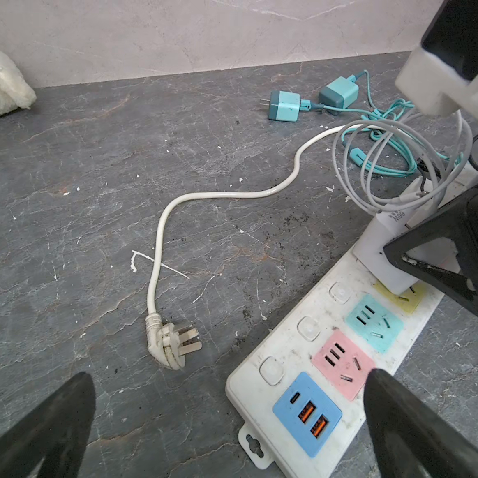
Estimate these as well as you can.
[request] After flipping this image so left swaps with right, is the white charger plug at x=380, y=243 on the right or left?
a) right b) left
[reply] b
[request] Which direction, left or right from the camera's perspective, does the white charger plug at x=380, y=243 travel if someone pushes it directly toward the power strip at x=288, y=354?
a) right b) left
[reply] b
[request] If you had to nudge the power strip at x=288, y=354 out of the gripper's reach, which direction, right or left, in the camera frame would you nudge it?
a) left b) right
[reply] b
